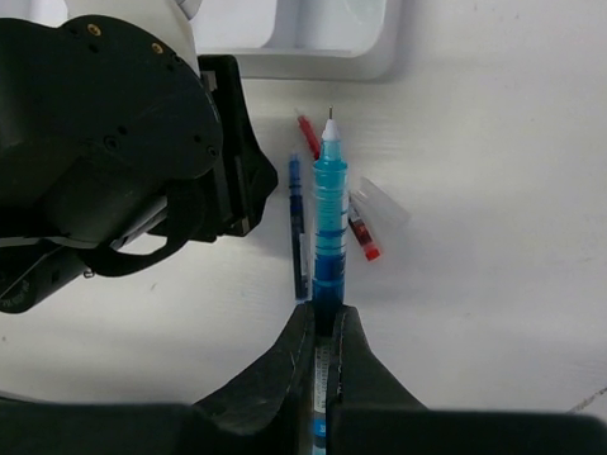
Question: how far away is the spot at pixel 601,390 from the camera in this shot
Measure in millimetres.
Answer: 286

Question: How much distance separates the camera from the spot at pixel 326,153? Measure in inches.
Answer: 5.2

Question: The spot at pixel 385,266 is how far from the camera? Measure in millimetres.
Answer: 339

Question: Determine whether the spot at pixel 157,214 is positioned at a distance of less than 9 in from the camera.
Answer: yes

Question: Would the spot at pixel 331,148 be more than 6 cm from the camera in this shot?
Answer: yes

